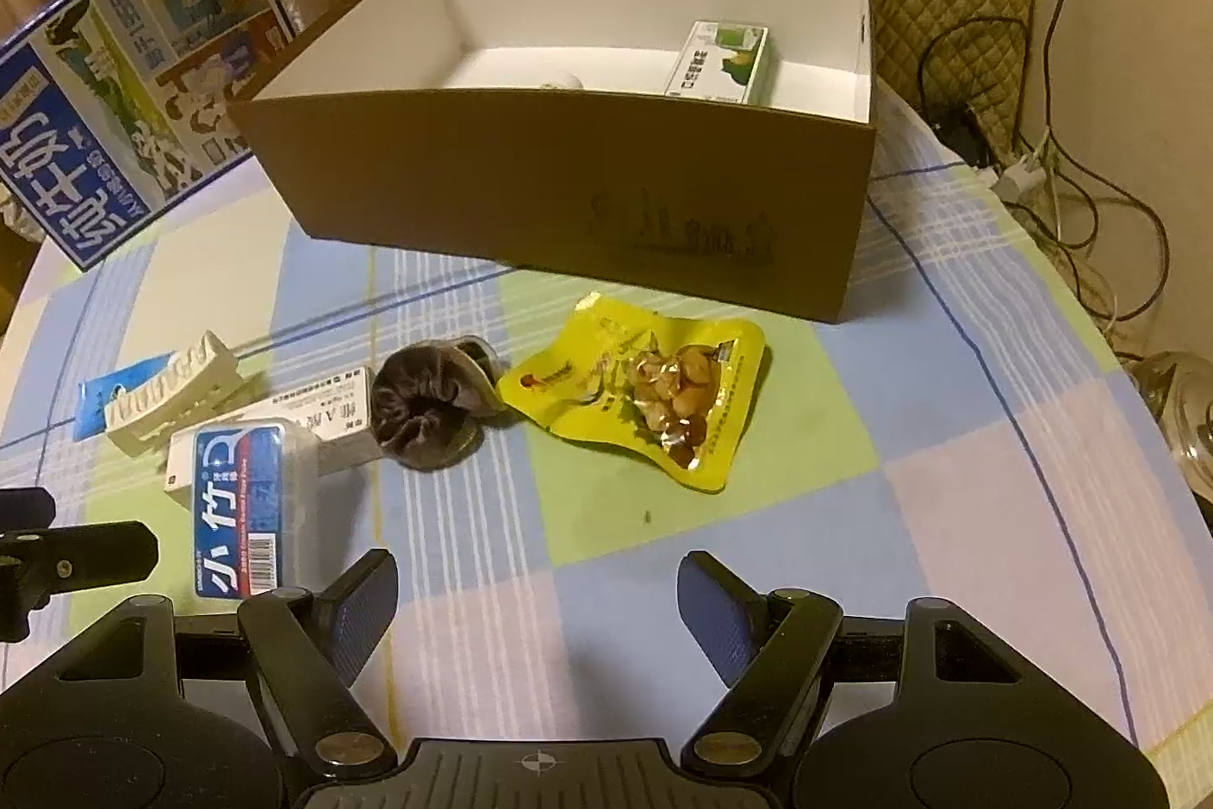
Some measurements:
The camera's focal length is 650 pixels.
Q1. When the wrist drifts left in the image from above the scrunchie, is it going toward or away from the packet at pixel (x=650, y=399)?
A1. Away from

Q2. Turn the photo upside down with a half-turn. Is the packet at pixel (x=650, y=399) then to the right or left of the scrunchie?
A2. Left

